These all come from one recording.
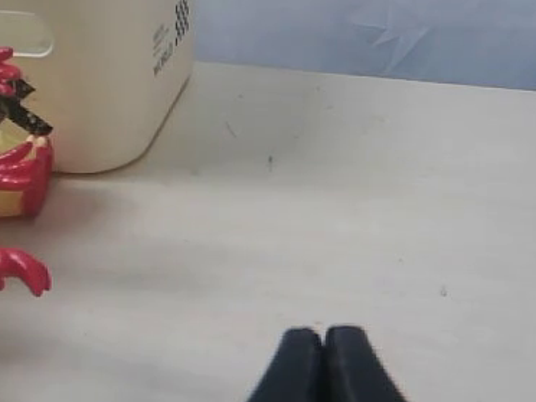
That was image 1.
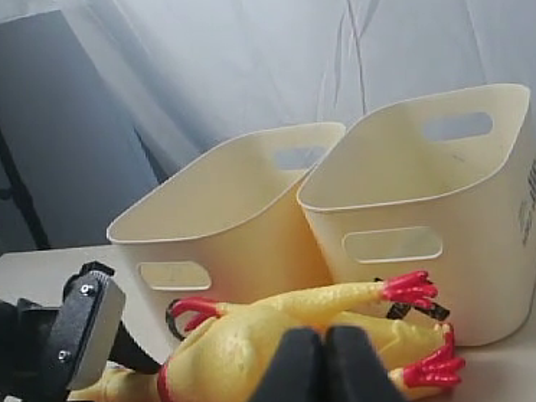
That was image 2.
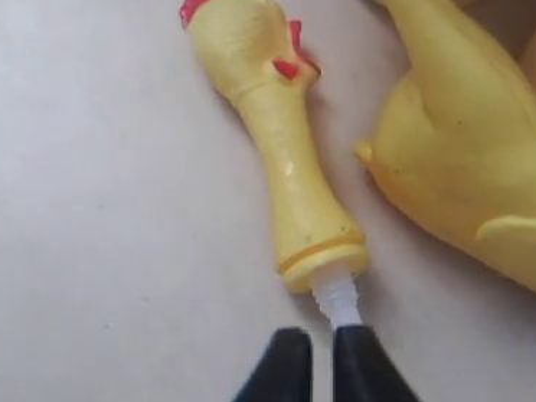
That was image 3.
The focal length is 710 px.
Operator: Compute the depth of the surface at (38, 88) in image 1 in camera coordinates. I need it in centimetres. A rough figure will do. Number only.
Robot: 47
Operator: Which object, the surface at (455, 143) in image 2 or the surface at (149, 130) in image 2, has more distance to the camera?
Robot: surface at (149, 130) in image 2
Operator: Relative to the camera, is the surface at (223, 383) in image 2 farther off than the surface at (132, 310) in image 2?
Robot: no
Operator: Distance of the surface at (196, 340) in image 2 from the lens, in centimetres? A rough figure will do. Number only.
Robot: 50
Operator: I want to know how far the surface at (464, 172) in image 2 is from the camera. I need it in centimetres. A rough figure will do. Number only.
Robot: 73
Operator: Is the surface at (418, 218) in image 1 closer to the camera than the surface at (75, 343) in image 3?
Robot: no
